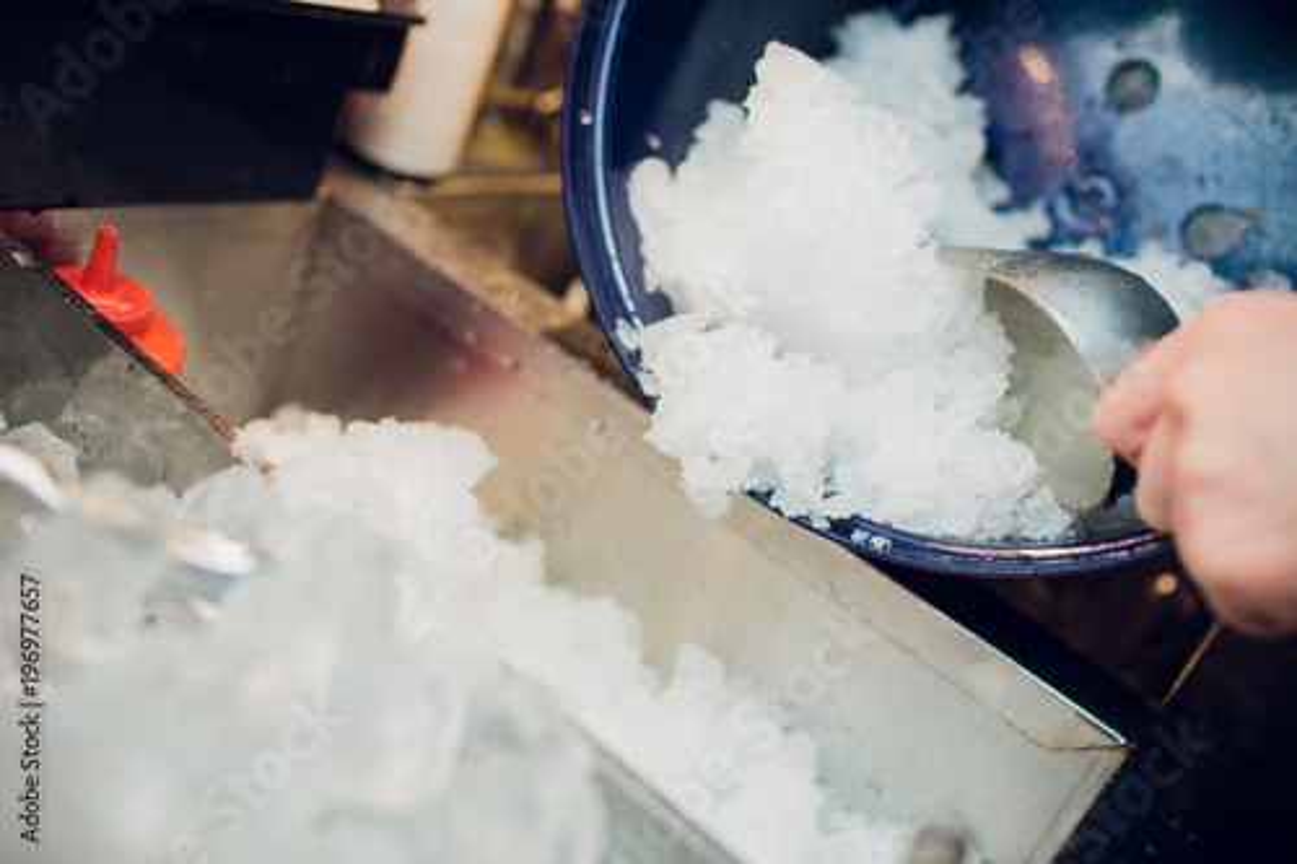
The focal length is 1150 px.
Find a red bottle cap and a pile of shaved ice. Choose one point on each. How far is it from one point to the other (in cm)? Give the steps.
Red bottle cap: at (125, 302), depth ~ 41.9 cm
Pile of shaved ice: at (846, 297), depth ~ 39.7 cm
Offset in the image plane ~ 25.9 cm
Depth offset = 41.9 - 39.7 = 2.2 cm
Distance = sqrt(offset in the image plane**2 + depth offset**2) = sqrt(25.9**2 + 2.2**2) = 26.0 cm
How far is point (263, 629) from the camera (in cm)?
24.6
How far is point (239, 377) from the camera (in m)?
0.54
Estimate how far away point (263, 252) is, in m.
0.52
